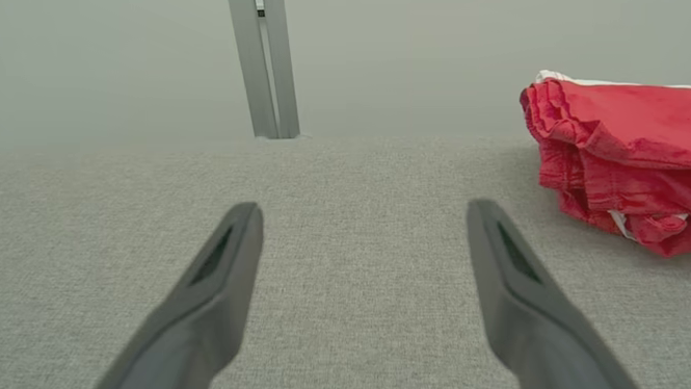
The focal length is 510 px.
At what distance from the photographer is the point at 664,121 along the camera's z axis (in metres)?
0.333

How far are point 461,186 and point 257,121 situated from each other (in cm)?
50.2

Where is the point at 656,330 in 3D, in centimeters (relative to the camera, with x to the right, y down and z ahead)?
(15.7, 6.8, 25.8)

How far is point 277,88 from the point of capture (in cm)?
78.9

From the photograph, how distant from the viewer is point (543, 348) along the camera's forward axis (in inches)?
2.94

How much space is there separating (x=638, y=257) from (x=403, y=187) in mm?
161

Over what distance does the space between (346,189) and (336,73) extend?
0.414m

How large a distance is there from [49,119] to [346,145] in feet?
2.061

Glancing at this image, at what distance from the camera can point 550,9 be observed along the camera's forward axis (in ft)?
2.262

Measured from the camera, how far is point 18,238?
0.370 meters

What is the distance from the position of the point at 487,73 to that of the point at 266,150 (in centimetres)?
41.2

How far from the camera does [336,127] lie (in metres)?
0.811

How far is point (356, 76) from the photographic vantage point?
76.6 cm

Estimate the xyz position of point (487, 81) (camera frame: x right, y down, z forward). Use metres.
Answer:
(0.212, -0.167, 0.749)

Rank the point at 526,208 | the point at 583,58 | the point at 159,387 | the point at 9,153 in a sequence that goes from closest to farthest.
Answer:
the point at 159,387 < the point at 526,208 < the point at 9,153 < the point at 583,58

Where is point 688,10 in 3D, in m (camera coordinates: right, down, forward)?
(0.465, -0.248, 0.673)

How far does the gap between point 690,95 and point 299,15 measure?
1.697 feet

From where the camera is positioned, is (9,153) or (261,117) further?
(261,117)

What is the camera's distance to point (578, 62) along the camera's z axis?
72.1cm

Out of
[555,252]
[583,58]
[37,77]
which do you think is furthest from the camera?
[37,77]

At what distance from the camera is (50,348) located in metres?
0.276

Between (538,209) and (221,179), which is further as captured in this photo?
(221,179)

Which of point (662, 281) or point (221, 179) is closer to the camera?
point (662, 281)
